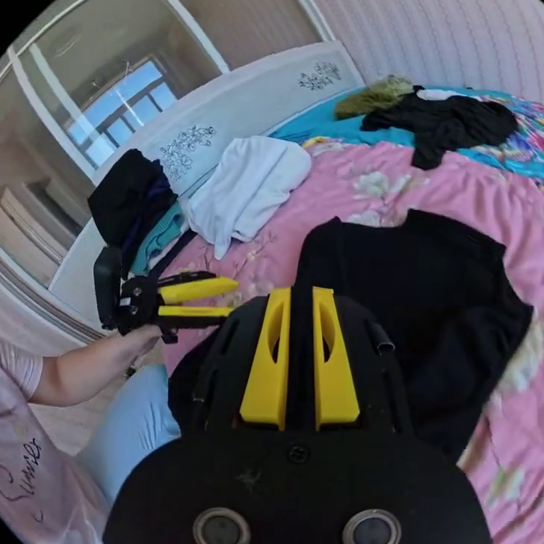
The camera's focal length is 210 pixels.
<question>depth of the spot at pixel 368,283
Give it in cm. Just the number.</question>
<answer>26.8</answer>
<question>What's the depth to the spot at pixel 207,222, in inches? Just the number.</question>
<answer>21.0</answer>
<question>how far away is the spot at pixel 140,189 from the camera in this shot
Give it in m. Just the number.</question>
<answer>0.512</answer>
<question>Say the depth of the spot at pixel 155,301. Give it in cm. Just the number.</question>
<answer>22.4</answer>
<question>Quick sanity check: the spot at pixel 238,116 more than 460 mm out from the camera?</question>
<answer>yes</answer>
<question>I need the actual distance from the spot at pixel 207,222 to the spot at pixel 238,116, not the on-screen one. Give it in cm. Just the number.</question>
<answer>84.8</answer>
